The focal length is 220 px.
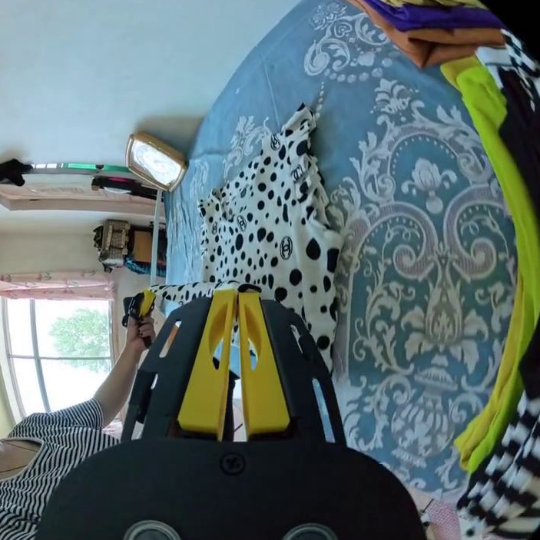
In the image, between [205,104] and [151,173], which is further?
[151,173]

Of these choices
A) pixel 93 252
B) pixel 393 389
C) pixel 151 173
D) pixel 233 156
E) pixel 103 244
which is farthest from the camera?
pixel 93 252

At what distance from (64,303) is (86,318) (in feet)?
1.97

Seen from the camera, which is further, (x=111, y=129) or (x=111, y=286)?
(x=111, y=286)

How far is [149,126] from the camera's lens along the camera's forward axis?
114.3 cm

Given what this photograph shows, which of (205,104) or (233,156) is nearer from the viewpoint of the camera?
(233,156)

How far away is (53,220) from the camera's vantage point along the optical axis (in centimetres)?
240.1

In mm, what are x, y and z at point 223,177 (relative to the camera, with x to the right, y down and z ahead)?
(-189, -403, 872)

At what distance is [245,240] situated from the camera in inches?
26.37

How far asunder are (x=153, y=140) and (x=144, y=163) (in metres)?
0.35

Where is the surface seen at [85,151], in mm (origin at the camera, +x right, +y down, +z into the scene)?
(-1428, -1040, 1197)

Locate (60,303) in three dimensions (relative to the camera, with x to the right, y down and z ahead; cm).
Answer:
(-432.9, 55.3, 304.4)

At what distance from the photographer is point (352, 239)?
369mm

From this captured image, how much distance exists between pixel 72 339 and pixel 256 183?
5.22 m

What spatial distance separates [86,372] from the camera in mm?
3351

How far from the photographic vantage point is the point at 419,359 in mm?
246

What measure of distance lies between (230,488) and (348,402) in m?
0.36

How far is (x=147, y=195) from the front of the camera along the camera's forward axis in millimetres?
1902

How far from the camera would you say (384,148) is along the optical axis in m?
0.31

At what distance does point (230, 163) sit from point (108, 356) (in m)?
5.09

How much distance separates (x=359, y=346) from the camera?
0.33 meters

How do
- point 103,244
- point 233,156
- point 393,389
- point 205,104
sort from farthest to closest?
point 103,244 > point 205,104 > point 233,156 > point 393,389

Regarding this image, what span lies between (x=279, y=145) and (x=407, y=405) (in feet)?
2.04
